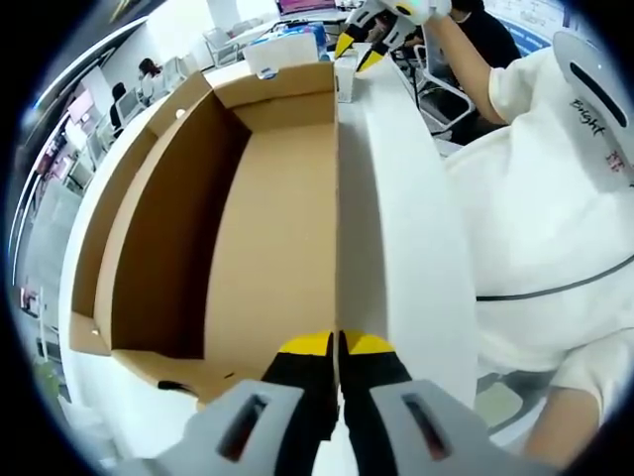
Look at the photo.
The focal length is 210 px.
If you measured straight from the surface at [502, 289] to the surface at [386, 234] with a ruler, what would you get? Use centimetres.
Roughly 13.6 centimetres in a straight line.

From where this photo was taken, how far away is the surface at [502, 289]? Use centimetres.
15.3 centimetres.

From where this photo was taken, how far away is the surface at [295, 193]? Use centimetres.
Somewhere near 20.5 centimetres.

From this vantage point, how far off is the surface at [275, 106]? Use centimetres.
It's about 21.9 centimetres away.

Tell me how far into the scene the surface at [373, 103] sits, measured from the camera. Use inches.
Close to 10.6 inches.

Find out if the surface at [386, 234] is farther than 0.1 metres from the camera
Yep

